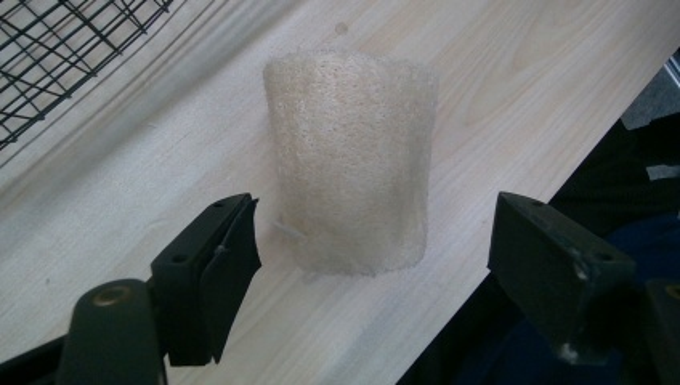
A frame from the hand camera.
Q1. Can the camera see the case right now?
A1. no

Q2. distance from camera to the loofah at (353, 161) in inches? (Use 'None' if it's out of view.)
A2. roughly 4.4 inches

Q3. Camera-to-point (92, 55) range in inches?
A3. roughly 5.7 inches

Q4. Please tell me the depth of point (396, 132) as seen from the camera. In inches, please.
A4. roughly 4.4 inches

